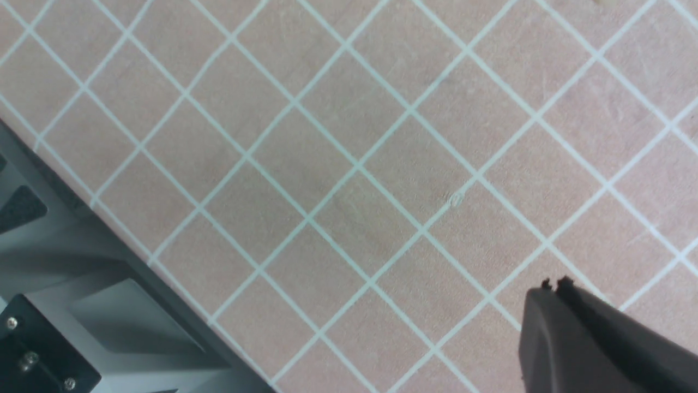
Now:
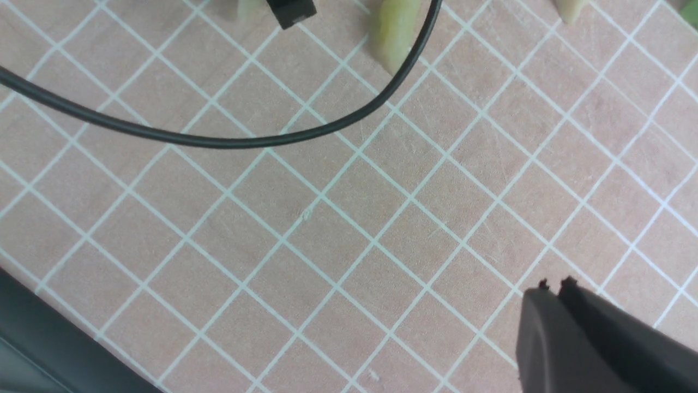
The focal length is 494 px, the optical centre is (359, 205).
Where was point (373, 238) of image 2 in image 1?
[546, 238]
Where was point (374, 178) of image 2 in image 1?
[556, 156]
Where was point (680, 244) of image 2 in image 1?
out of view
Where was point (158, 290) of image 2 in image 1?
[276, 277]
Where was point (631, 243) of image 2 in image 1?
out of view
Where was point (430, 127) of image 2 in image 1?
[649, 85]
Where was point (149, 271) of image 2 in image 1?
[265, 255]
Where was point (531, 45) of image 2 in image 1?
out of view
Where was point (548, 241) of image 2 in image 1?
out of view
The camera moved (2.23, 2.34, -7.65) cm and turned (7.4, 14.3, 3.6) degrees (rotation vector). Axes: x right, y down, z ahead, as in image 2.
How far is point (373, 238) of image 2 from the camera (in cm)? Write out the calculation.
Match in image 1: (546, 238)
Lens distortion: small
Corrected for the turn = (546, 238) rotated by (-7.4, -14.3, -3.6) degrees = (420, 292)
Shift in y = 292 - 238 = 54 px
Pixels from centre = 292 - 205 = 87 px
Depth = (focal length × move down - pixels from centre × move ahead) / shift = (494 × 2.34 - 87 × (-7.65)) / 54 = (1155.96 - (-665.55)) / 54 = 1821.51 / 54 = 33.7 cm
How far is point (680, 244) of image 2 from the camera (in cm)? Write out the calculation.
Match in image 1: out of view, so can't triangulate
Estimated depth ≈ 36.0 cm
